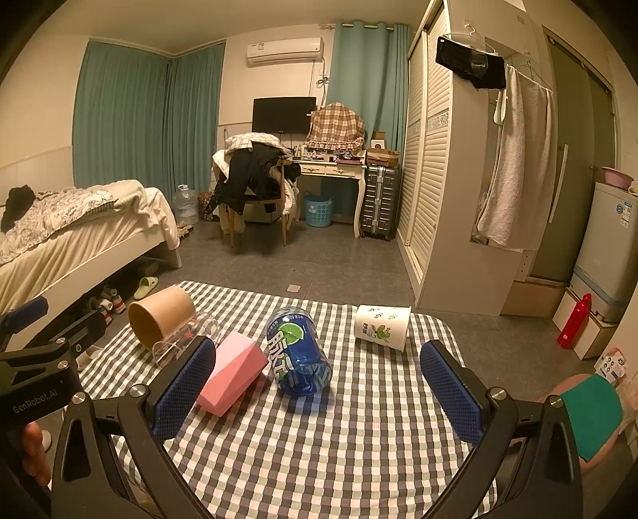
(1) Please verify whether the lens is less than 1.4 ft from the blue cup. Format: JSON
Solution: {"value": true}
